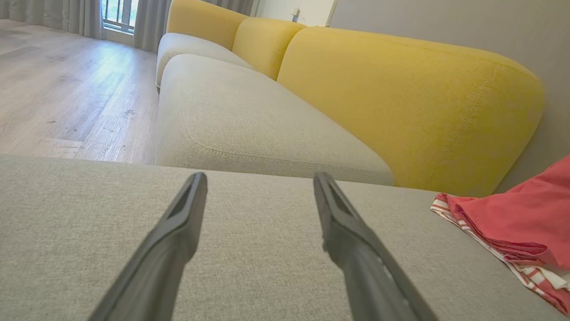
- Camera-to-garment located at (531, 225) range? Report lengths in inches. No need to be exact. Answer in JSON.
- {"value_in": 14}
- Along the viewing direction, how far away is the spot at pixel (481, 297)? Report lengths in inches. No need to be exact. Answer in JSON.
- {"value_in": 10}
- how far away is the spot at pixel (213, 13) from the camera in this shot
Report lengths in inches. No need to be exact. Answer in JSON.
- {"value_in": 93}
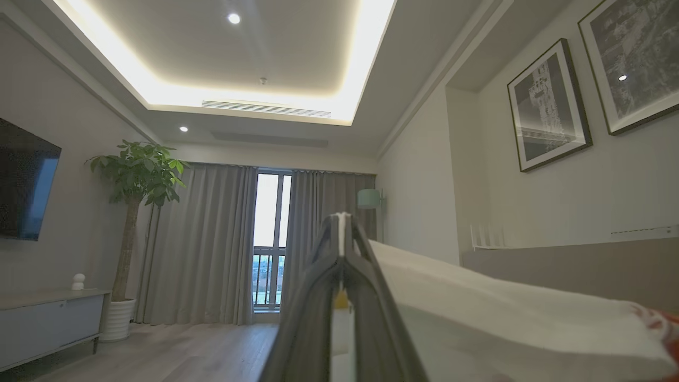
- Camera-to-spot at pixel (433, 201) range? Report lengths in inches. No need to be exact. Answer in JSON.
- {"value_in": 83}
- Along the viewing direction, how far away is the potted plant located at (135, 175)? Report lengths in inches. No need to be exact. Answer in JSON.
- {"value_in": 97}
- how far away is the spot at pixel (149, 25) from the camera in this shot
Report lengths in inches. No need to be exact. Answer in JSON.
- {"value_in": 76}
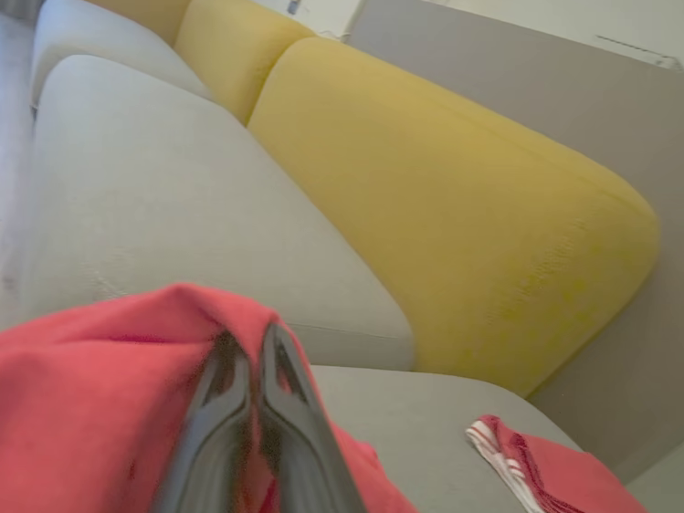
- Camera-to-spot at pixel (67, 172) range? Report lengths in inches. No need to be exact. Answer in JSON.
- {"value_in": 24}
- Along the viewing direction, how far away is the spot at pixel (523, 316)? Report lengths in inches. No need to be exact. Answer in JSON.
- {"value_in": 30}
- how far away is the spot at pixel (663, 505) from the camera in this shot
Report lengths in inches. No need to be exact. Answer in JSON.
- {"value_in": 31}
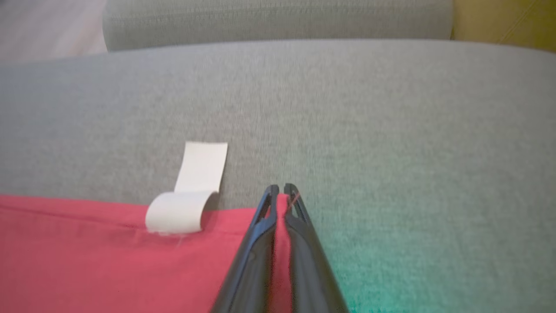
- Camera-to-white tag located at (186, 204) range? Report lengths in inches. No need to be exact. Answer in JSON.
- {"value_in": 4}
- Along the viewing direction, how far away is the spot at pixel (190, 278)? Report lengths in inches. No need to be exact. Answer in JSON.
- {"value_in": 4}
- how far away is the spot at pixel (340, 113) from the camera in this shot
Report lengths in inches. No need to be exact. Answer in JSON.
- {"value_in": 6}
